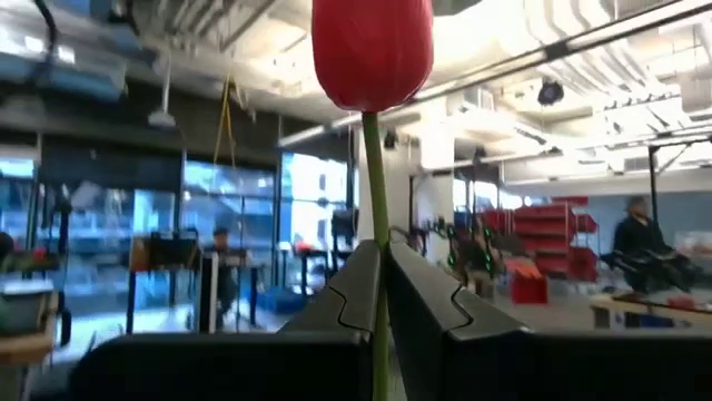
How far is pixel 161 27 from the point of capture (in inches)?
118.67

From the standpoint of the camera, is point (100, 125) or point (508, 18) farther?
point (100, 125)

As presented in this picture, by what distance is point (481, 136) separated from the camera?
549.0 cm

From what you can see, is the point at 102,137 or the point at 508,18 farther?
the point at 102,137

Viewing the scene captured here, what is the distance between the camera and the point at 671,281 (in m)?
2.125

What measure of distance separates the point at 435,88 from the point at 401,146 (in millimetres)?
2441

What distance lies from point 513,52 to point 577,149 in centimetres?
277.0

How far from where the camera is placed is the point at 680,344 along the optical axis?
0.115 ft

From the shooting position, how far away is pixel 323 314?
6.3cm

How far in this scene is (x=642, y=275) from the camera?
217.6cm

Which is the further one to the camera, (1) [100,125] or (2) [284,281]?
(2) [284,281]

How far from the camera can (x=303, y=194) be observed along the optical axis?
5208mm

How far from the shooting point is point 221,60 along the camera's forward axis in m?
3.759

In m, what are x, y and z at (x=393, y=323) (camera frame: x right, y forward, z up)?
(0.010, 0.093, -0.033)

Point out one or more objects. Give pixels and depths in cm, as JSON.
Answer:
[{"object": "bloom", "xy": [373, 50], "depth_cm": 9.2}]

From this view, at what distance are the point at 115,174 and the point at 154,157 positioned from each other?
1.501 ft

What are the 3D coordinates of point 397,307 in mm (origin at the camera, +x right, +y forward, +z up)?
(11, 88, -27)

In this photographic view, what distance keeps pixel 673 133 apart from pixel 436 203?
2.701 m
